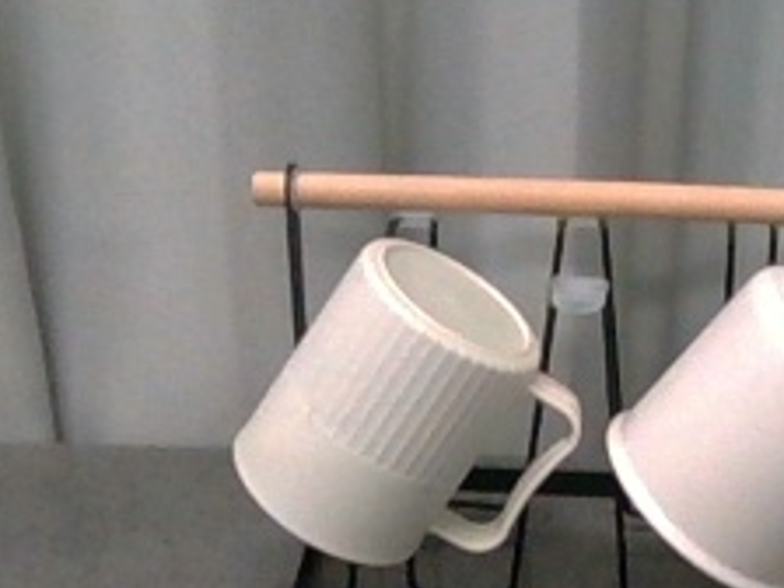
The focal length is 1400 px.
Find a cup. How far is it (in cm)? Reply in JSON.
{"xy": [414, 365], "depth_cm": 47.8}
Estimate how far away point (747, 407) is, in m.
0.474
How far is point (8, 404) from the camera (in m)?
0.705
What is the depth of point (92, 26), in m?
0.615
